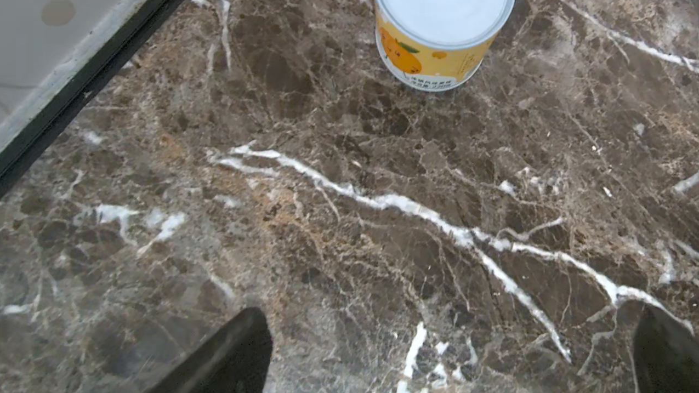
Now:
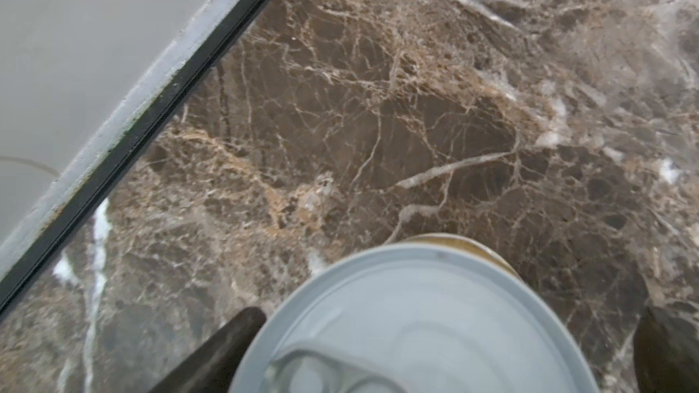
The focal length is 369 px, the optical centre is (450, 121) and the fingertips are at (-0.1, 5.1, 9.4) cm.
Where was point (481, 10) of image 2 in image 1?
out of view
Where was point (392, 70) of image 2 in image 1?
out of view
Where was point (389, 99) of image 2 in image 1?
out of view
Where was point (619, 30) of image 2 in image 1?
out of view
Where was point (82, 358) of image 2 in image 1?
[222, 43]
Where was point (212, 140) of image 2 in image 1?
out of view
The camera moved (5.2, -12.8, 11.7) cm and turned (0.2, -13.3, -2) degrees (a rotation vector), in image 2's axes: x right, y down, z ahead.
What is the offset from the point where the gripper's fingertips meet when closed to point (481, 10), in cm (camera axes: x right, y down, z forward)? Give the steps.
In image 1: out of view, so can't triangulate
Depth ≈ 15.5 cm
Right of the camera ≈ 1.3 cm
Down from the camera ≈ -4.4 cm
Offset = (right, down, depth) - fingertips = (1.3, -4.4, 15.5) - (-0.1, 5.1, 9.4) = (1.4, -9.5, 6.1) cm
Between the fingers? no
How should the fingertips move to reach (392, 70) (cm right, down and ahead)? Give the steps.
In image 1: out of view, so can't triangulate
Depth ≈ 15.2 cm
Right of the camera = (x - centre x) * depth / focal length = (392 - 450) * 15.2 / 369 = -2.4 cm
Down from the camera = (y - centre y) * depth / focal length = (70 - 121) * 15.2 / 369 = -2.1 cm
Offset = (right, down, depth) - fingertips = (-2.4, -2.1, 15.2) - (-0.1, 5.1, 9.4) = (-2.3, -7.2, 5.8) cm
Between the fingers? no
